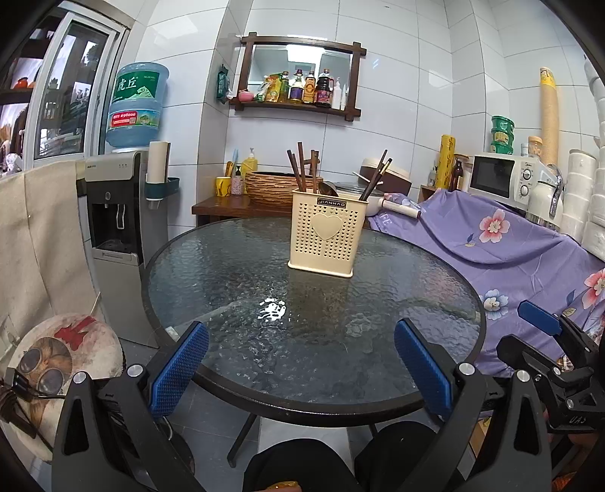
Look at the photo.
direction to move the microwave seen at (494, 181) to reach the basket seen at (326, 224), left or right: left
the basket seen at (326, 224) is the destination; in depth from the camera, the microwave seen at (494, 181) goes closer
